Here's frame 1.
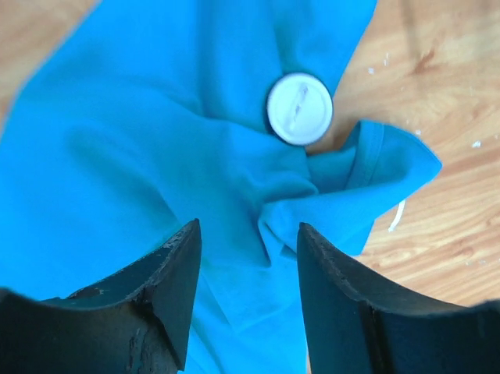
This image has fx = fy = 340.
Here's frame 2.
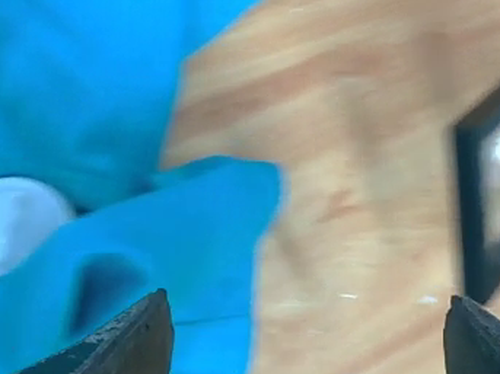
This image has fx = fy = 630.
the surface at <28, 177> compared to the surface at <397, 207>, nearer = the surface at <28, 177>
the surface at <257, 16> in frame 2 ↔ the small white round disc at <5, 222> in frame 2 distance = 0.146 m
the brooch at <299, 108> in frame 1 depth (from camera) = 0.200 m
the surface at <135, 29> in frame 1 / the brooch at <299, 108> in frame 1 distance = 0.101 m
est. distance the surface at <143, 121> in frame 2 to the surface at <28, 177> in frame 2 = 0.049 m
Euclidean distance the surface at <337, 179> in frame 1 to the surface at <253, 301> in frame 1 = 0.103 m
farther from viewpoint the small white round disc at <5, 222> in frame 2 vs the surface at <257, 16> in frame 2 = the surface at <257, 16> in frame 2
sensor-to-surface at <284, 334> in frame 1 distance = 0.246 m
